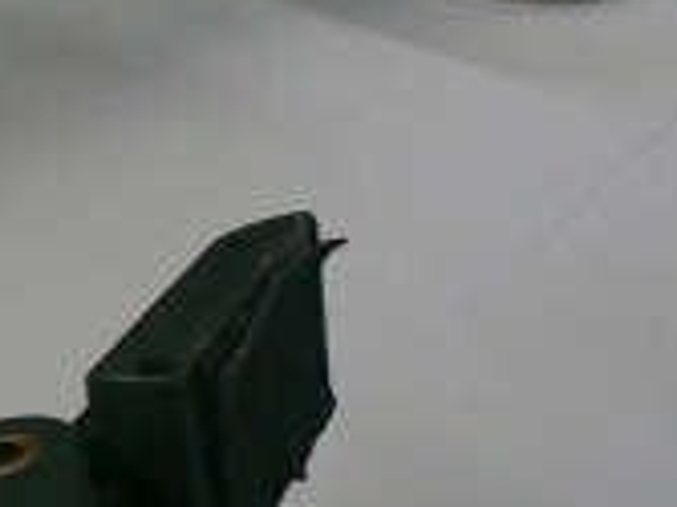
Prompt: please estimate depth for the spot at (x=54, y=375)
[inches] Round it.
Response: ~9 in

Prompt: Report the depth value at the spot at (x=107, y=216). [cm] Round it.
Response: ~28 cm

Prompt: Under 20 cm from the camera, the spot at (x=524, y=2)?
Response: No

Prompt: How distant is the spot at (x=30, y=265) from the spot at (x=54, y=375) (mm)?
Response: ~51 mm

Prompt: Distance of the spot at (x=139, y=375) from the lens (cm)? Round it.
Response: ~7 cm

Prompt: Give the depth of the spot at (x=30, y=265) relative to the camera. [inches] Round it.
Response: ~10 in

